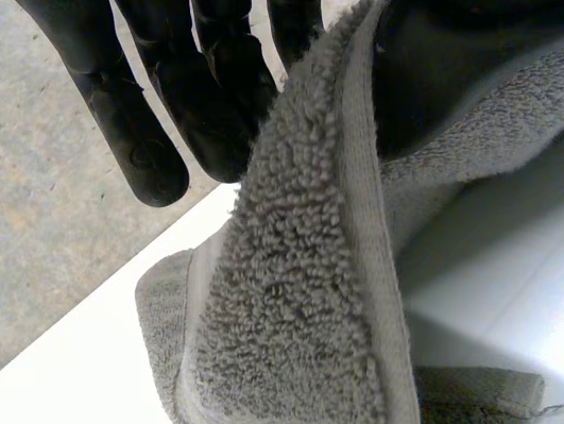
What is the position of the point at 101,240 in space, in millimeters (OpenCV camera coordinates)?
(-266, 42, 610)

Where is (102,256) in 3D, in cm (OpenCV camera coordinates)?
(-26.6, 6.6, 61.4)

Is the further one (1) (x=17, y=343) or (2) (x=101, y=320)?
(1) (x=17, y=343)

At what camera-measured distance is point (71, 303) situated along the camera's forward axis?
60.4 centimetres

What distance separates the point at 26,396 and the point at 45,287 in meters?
0.189

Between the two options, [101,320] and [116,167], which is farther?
[116,167]

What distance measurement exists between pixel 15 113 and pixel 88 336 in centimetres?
31.5

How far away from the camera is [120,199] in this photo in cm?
61.4

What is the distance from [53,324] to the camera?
59.7 cm

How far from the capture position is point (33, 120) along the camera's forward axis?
1.824 feet

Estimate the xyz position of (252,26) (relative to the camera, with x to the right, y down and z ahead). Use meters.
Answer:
(-0.048, -0.298, 0.659)

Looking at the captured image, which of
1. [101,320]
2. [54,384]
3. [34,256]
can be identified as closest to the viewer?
[54,384]

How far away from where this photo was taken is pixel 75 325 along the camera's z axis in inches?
20.84

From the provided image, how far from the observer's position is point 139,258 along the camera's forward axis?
1.994 ft

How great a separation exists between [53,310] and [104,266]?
0.093 meters

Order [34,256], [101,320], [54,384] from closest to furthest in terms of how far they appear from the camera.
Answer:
[54,384], [101,320], [34,256]

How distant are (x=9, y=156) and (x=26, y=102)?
7.7 centimetres

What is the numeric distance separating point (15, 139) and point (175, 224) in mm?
244

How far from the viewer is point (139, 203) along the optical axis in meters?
0.625

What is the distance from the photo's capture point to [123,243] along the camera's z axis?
623 millimetres

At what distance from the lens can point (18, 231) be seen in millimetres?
565

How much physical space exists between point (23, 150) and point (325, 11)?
0.523 metres

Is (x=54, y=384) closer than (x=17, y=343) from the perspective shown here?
Yes
